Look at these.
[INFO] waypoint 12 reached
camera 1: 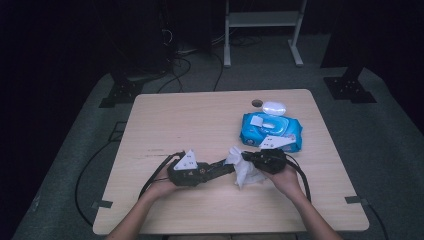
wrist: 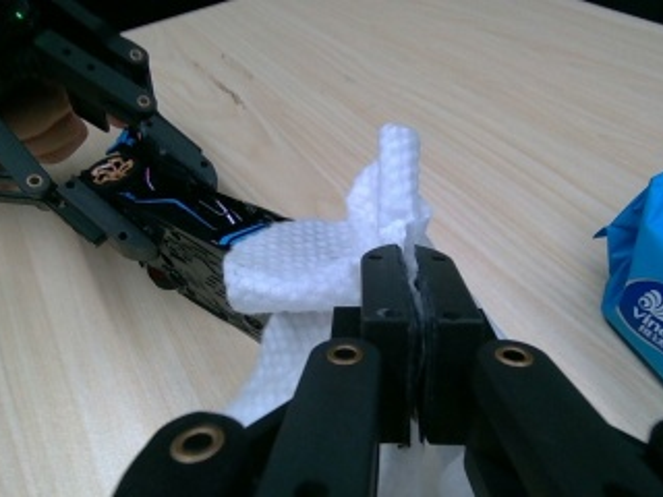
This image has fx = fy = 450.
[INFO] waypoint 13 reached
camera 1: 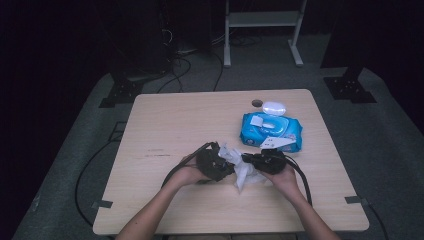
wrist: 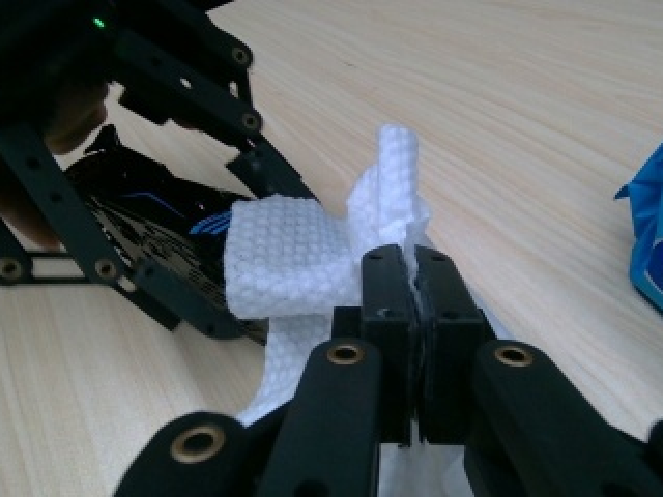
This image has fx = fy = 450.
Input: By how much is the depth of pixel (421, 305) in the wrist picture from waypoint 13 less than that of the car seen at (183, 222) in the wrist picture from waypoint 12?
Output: 8 cm
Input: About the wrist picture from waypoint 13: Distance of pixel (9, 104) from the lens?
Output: roughly 12 cm
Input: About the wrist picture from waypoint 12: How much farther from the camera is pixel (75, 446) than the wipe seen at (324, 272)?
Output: roughly 7 cm
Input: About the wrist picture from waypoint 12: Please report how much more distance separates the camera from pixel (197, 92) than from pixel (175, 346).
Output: roughly 15 cm
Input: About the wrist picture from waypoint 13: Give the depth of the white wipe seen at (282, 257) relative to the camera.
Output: roughly 11 cm
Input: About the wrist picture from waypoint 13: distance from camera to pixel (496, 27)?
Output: roughly 34 cm
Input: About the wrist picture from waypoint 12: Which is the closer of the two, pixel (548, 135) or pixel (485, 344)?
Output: pixel (485, 344)
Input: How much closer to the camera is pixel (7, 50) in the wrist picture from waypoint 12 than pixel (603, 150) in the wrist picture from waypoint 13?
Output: 4 cm
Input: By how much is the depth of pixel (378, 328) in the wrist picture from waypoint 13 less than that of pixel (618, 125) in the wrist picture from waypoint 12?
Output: 20 cm
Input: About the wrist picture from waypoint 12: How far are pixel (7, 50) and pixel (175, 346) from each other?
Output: roughly 13 cm
